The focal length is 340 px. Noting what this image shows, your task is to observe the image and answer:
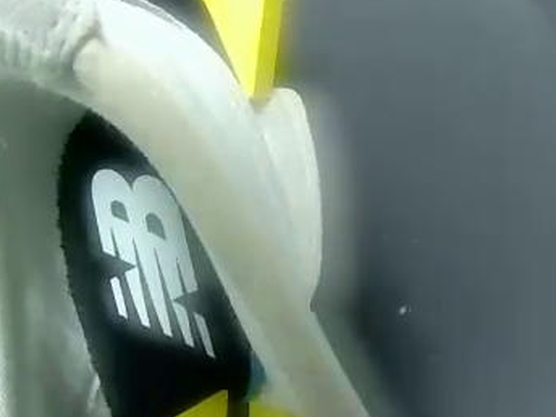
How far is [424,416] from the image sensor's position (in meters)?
0.115

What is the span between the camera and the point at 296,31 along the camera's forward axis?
12.6 centimetres

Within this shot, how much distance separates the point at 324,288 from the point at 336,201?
3.2 centimetres

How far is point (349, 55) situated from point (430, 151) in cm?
4.8

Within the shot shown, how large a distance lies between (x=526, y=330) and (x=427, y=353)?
0.051 meters

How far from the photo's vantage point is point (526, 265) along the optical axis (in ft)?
0.376

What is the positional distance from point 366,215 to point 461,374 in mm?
78

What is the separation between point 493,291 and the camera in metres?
0.115

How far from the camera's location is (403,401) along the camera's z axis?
11.6cm

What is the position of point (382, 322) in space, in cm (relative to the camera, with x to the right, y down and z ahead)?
(4.0, 4.1, 11.9)

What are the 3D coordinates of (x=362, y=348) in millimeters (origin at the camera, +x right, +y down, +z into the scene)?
(33, 52, 119)

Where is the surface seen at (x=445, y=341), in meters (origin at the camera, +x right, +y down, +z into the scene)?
(0.068, 0.049, 0.116)

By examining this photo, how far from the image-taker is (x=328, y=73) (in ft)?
0.408

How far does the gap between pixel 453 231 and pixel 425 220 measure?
0.041 feet

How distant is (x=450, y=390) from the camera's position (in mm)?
115

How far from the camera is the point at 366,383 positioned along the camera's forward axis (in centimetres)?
11.8

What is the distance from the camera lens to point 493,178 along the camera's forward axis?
0.118 meters

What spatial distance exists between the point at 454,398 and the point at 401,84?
129mm
